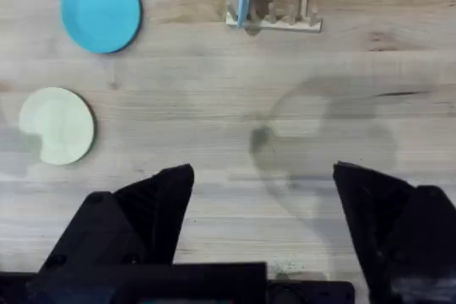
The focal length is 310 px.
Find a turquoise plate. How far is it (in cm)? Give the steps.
Pixel: (102, 21)
Endpoints: (65, 26), (138, 26)
Size in pixels = 138 - 65 = 73 px
Physical size: about 10.8 cm
Depth = focal length * physical size / size in pixels = 310 * 10.8 / 73 = 45.9 cm
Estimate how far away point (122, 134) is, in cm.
46.0
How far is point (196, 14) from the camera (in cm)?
43.1
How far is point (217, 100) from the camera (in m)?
0.444
